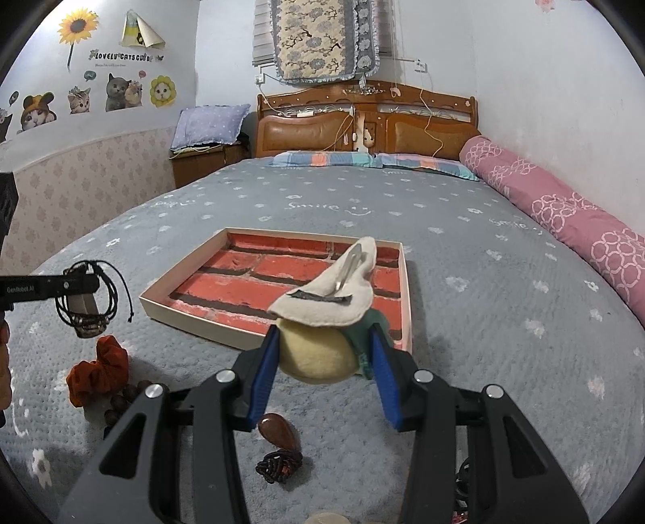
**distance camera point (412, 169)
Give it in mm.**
Approx. 1326 mm.

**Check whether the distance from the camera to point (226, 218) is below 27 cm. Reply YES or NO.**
NO.

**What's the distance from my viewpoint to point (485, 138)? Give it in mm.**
Approx. 1286 mm.

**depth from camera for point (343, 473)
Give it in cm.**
Approx. 13.7 cm.

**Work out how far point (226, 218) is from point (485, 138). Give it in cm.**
Approx. 171.1 cm.

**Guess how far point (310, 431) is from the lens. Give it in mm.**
Approx. 171 mm.

